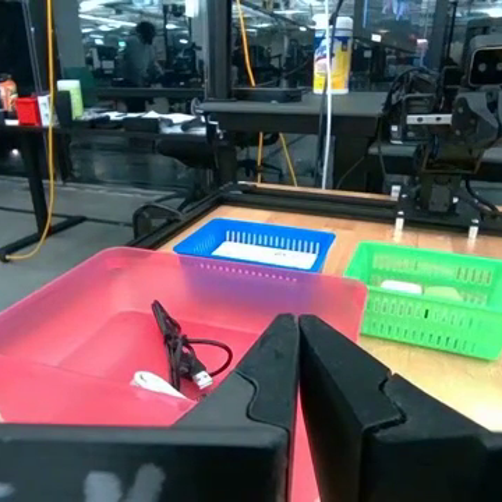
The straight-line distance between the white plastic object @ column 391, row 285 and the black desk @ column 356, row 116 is 64.6 centimeters.
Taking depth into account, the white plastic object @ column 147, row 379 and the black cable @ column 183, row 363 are 3.9 centimeters apart.
